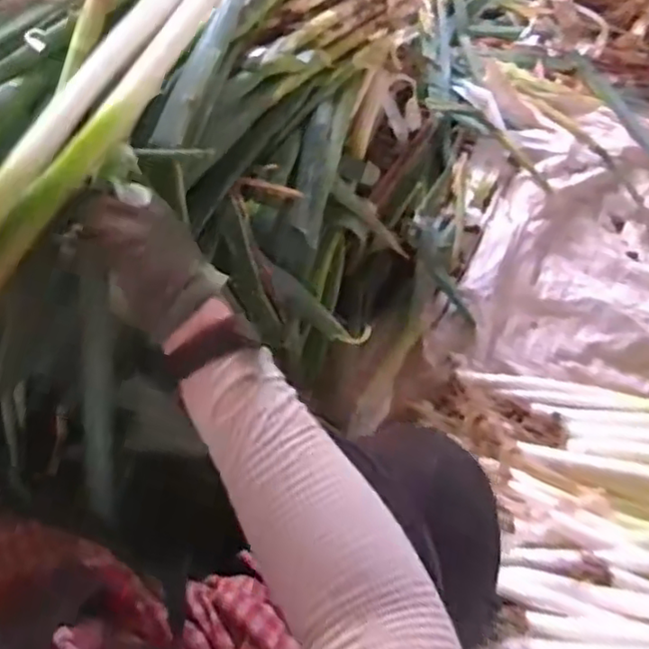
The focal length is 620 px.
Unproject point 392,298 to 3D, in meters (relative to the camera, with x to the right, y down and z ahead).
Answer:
(0.097, -0.052, 1.045)

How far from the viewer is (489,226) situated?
1.15 metres

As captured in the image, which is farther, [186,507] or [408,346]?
[408,346]

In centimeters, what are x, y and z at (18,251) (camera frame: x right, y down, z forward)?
(-21.4, -4.9, 39.8)

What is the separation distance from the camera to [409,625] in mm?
374

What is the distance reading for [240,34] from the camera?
63.5 cm

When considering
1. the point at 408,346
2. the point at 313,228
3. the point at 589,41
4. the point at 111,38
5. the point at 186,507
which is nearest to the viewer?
the point at 111,38

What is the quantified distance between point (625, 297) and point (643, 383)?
136 millimetres

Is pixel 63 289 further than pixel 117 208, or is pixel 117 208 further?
pixel 63 289

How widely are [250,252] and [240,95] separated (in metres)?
0.17

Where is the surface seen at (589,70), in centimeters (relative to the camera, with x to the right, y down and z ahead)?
(50.7, -50.9, 128.0)

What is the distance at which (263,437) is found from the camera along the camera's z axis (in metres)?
0.40

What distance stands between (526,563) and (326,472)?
467 millimetres

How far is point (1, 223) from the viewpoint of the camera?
37.8 cm

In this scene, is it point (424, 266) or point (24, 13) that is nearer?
point (24, 13)

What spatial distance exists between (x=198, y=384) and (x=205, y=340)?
0.03 m

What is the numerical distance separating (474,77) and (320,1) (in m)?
0.57

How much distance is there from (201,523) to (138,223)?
273 millimetres

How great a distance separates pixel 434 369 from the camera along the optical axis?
1035 millimetres

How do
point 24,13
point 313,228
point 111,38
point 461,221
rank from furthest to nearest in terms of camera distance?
1. point 461,221
2. point 313,228
3. point 24,13
4. point 111,38

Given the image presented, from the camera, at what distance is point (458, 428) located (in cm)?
92.4

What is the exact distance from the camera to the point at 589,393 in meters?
1.09

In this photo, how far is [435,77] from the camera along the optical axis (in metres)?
1.19
